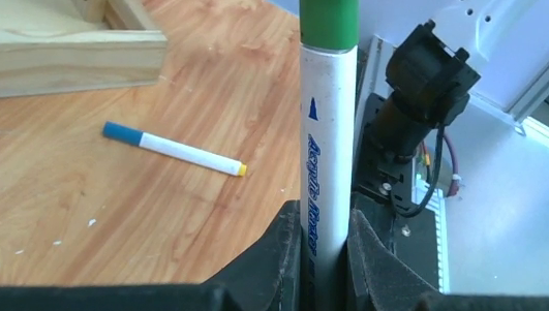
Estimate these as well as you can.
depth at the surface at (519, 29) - 26.8 inches
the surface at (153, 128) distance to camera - 16.3 inches
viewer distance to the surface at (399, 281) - 3.2 inches
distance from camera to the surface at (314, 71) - 3.6 inches
